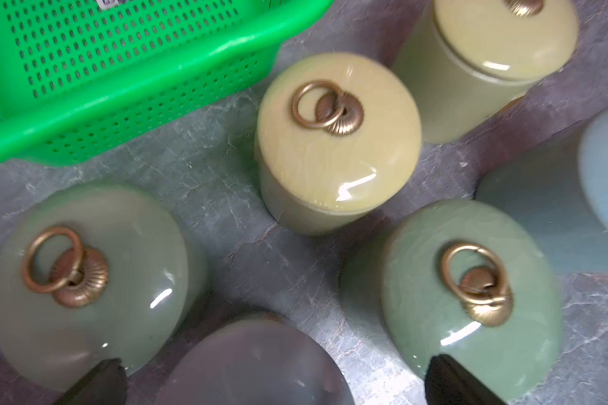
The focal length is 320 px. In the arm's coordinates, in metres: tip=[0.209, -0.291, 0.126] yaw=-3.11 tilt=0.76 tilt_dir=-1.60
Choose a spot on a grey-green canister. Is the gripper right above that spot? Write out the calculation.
Grey-green canister: at (92, 285)
Where the gripper would land: (273, 365)
Offset right in the image ≈ -0.067 m
Offset up in the image ≈ 0.024 m
Image right, in the arm's axes = (cos(yaw), sin(yaw)) = (cos(-3.11), sin(-3.11)) = (-1.000, -0.032)
Image up, in the arm's axes = (-sin(yaw), cos(yaw)) = (0.032, -1.000)
Move = offset right * image right + offset up * image up = -0.067 * (-1.000, -0.032) + 0.024 * (0.032, -1.000) = (0.068, -0.022) m
Target = tip + move = (0.209, -0.291) + (0.068, -0.022) = (0.277, -0.313) m
Distance to move = sqrt(0.068^2 + (-0.022)^2) = 0.071 m
Lined up (within 0.02 m)? 0.071 >= 0.02, so no
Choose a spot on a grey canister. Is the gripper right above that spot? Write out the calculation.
Grey canister: at (253, 392)
Where the gripper would land: (273, 365)
Offset right in the image ≈ -0.006 m
Offset up in the image ≈ -0.008 m
Image right, in the arm's axes = (cos(yaw), sin(yaw)) = (cos(-3.11), sin(-3.11)) = (-1.000, -0.032)
Image up, in the arm's axes = (-sin(yaw), cos(yaw)) = (0.032, -1.000)
Move = offset right * image right + offset up * image up = -0.006 * (-1.000, -0.032) + (-0.008) * (0.032, -1.000) = (0.006, 0.008) m
Target = tip + move = (0.209, -0.291) + (0.006, 0.008) = (0.215, -0.283) m
Distance to move = sqrt(0.006^2 + 0.008^2) = 0.010 m
Lined up (within 0.02 m)? 0.010 < 0.02, so yes
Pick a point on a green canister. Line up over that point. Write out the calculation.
Green canister: at (456, 299)
Where the gripper would land: (273, 365)
Offset right in the image ≈ 0.075 m
Offset up in the image ≈ 0.019 m
Image right, in the arm's axes = (cos(yaw), sin(yaw)) = (cos(-3.11), sin(-3.11)) = (-1.000, -0.032)
Image up, in the arm's axes = (-sin(yaw), cos(yaw)) = (0.032, -1.000)
Move = offset right * image right + offset up * image up = 0.075 * (-1.000, -0.032) + 0.019 * (0.032, -1.000) = (-0.074, -0.021) m
Target = tip + move = (0.209, -0.291) + (-0.074, -0.021) = (0.135, -0.312) m
Distance to move = sqrt((-0.074)^2 + (-0.021)^2) = 0.077 m
Lined up already (within 0.02 m)? 0.077 >= 0.02, so no
